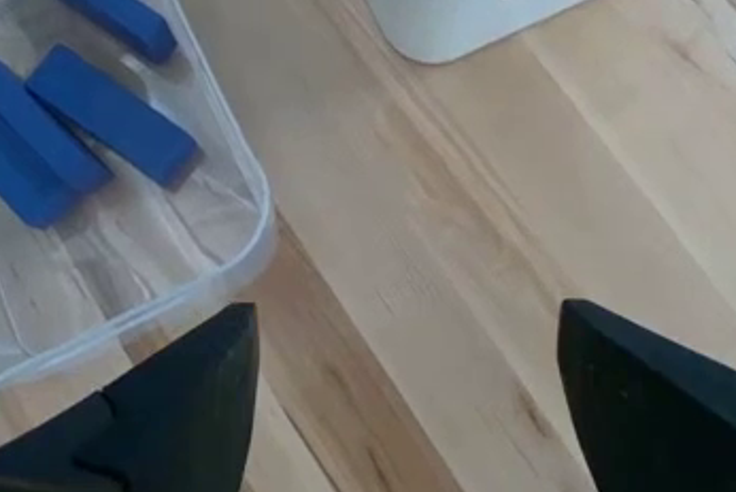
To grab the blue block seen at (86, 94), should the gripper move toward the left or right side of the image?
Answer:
left
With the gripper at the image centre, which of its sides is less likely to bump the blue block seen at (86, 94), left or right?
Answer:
right
